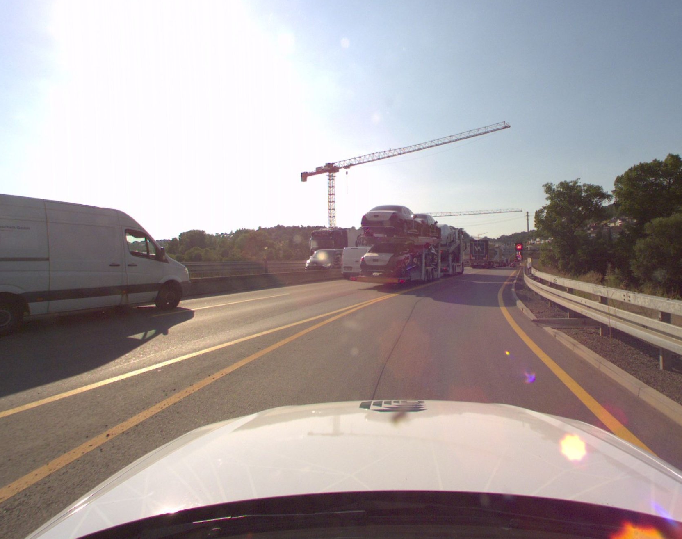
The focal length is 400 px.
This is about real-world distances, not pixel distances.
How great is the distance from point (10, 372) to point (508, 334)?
24.3 feet

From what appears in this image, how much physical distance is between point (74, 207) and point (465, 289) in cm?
1366

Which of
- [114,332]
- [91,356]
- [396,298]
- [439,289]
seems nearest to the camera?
[91,356]

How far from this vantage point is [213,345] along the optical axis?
22.8ft

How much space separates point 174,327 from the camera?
8.62 m

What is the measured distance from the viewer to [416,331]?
7761 millimetres

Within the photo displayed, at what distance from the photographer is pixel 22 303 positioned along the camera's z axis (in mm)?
8241

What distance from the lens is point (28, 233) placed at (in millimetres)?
8330

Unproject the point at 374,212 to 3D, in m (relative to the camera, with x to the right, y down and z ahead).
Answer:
(1.54, -2.46, 17.02)

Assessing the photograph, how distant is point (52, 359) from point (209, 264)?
23.3m

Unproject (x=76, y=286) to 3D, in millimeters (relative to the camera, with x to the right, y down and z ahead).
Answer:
(-5442, 334, 9081)

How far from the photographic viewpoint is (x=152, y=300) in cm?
1083

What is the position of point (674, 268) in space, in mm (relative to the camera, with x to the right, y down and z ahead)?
(65454, -44, 70831)

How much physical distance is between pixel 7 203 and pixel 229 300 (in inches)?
251

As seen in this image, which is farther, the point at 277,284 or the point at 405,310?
the point at 277,284

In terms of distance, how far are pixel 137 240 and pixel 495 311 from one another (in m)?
9.12

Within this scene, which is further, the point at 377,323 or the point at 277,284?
the point at 277,284

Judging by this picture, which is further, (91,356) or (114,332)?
(114,332)

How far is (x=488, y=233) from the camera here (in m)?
52.9

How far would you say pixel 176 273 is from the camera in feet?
38.2

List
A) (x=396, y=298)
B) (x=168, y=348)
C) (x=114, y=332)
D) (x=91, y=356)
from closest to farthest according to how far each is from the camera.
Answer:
(x=91, y=356), (x=168, y=348), (x=114, y=332), (x=396, y=298)

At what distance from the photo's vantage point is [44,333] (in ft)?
27.5

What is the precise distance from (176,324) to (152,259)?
238 centimetres
